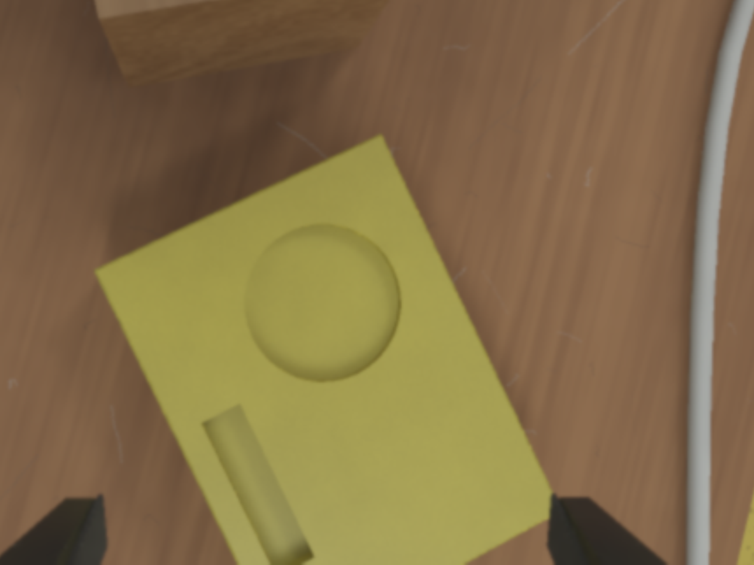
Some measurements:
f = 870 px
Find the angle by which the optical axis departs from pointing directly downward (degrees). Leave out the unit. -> 11
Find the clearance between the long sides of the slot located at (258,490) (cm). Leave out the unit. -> 1
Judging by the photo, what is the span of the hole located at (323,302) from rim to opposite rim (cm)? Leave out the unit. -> 3
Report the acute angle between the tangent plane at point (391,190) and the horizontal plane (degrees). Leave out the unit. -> 0
